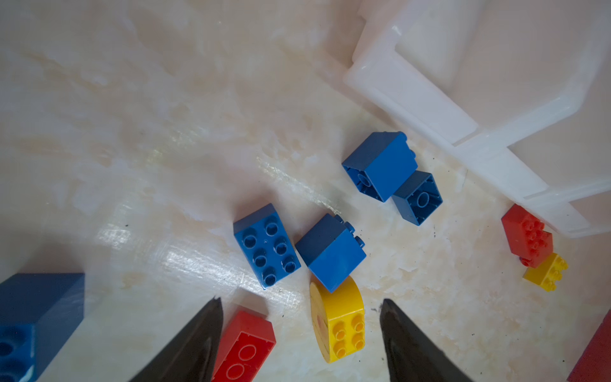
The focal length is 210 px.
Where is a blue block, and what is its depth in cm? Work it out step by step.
Pixel: (380, 165)
Edges: (357, 188), (406, 138)
Size in the image = √((406 - 357)² + (188 - 138)²) = 70 px
Physical size ≈ 5.2 cm
Depth = focal length × physical size / size in the image = 210 × 5.2 / 70 = 15.6 cm
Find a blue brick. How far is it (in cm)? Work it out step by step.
Pixel: (329, 250)
Edges: (311, 271), (354, 229)
Size in the image = √((354 - 311)² + (271 - 229)²) = 60 px
Physical size ≈ 4.2 cm
Depth = focal length × physical size / size in the image = 210 × 4.2 / 60 = 14.7 cm
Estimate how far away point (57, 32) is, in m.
0.107
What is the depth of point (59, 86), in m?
0.112
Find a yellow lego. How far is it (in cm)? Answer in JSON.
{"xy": [338, 308], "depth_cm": 16.1}
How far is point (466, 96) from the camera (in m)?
0.176
